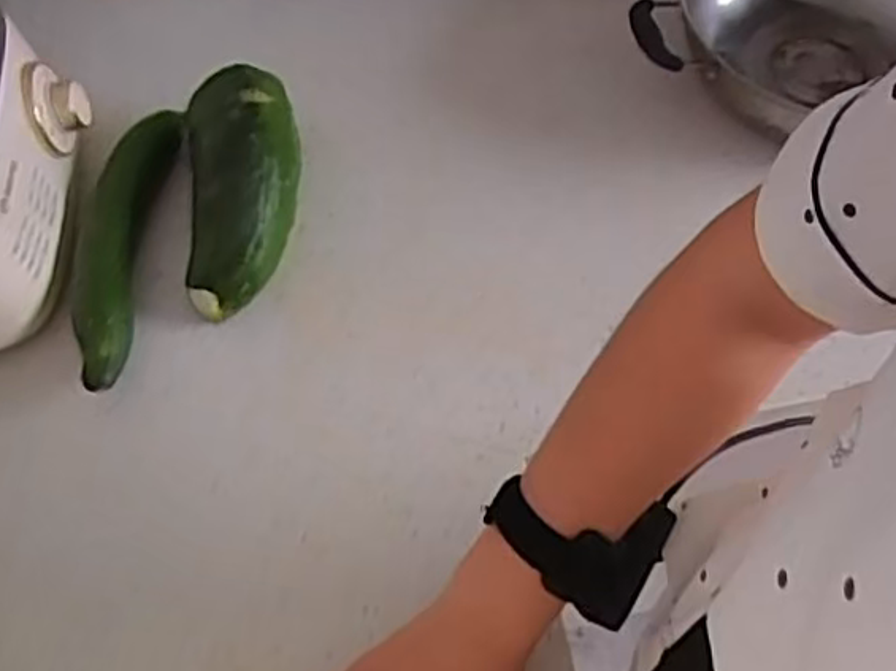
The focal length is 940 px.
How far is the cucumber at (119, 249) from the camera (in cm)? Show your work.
Edge pixels: (160, 110), (88, 391)
Actual size ≈ 19.2 cm
Size in pixels = √((160 − 88)² + (391 − 110)²) = 290 px
Depth = focal length × actual size ÷ size in pixels = 940 × 19.2 ÷ 290 = 62.2 cm
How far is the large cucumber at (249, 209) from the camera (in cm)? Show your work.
Edge pixels: (229, 64), (231, 317)
Actual size ≈ 17.2 cm
Size in pixels = √((231 − 229)² + (317 − 64)²) = 253 px
Depth = focal length × actual size ÷ size in pixels = 940 × 17.2 ÷ 253 = 63.9 cm
